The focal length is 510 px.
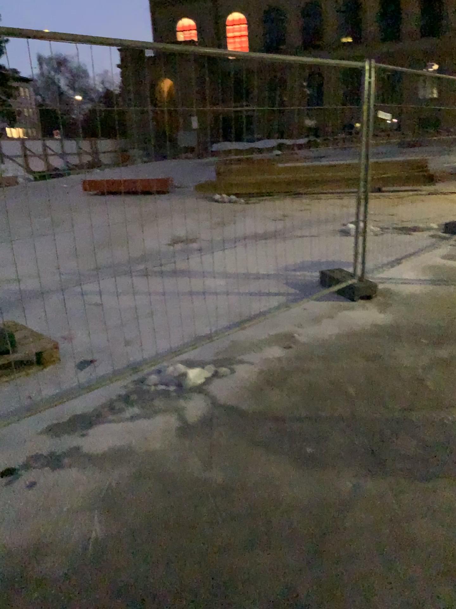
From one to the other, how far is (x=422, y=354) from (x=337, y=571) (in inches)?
78.5

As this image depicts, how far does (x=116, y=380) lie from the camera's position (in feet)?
10.5

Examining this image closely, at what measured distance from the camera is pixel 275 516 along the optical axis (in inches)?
80.0

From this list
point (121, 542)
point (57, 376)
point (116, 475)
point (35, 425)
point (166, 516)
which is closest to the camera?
point (121, 542)

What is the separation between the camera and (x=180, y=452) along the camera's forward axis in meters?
2.48

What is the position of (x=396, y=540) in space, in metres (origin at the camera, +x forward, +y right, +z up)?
(1.88, 0.63, -0.90)

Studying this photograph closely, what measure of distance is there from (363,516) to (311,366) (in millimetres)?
1377

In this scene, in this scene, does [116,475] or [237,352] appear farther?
[237,352]

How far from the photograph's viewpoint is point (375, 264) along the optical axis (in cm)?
473

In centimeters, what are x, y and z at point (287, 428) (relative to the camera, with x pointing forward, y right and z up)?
(265, 32, -68)

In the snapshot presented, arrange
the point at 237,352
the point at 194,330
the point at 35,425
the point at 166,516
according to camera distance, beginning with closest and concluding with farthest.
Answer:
the point at 166,516 < the point at 35,425 < the point at 237,352 < the point at 194,330

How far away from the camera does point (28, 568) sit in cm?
184

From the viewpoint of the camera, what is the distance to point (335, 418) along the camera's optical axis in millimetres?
2705

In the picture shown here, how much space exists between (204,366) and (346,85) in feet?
7.86

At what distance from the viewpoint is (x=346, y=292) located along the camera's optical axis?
4.48m

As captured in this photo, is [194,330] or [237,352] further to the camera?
[194,330]

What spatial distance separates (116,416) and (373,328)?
6.84 feet

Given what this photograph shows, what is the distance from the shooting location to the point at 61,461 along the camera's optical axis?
2.45 meters

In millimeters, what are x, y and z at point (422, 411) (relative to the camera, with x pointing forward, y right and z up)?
(2730, 1058, -614)

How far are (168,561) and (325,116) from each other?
3174 millimetres

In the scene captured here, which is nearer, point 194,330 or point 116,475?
point 116,475

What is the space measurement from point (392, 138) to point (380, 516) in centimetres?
356

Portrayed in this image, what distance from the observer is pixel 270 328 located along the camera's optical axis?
398 cm
